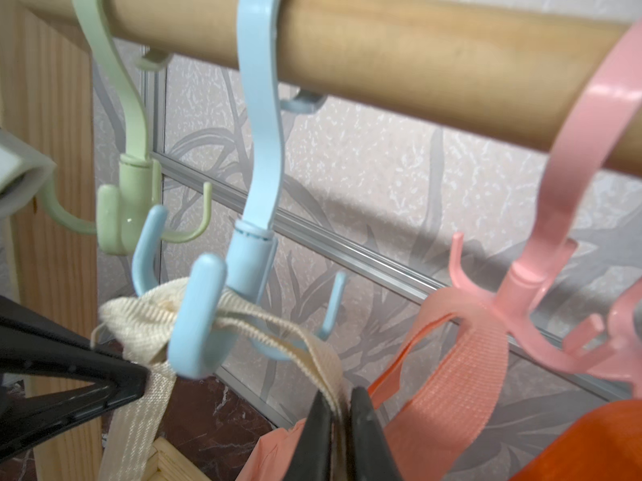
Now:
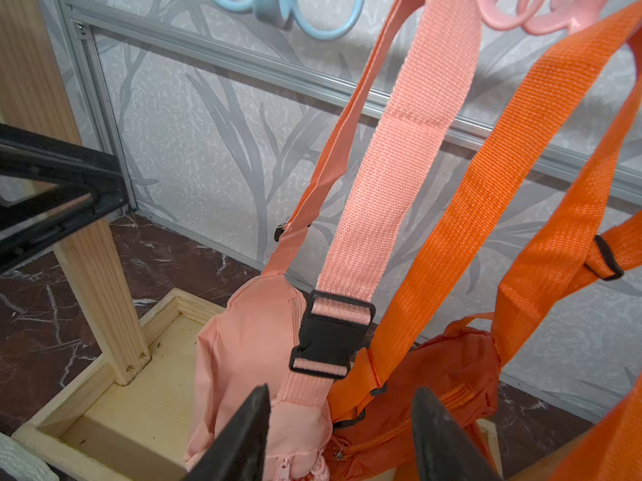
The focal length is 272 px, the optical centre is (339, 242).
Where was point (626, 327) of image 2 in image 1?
out of view
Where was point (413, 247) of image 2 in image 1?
hidden
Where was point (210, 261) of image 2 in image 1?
[211, 394]
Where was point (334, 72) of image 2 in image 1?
[361, 239]
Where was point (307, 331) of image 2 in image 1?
out of view
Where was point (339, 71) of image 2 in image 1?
[365, 239]
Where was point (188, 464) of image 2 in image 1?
out of view
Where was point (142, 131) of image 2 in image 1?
[181, 253]
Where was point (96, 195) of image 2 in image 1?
moved
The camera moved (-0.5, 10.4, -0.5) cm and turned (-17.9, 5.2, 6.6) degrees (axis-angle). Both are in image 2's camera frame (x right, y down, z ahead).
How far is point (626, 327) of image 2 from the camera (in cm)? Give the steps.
Same point in image 1: out of view, so can't triangulate
Estimated depth ≈ 44.7 cm
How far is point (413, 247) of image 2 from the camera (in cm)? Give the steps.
Same point in image 1: hidden, so can't triangulate
Estimated depth ≈ 51.4 cm
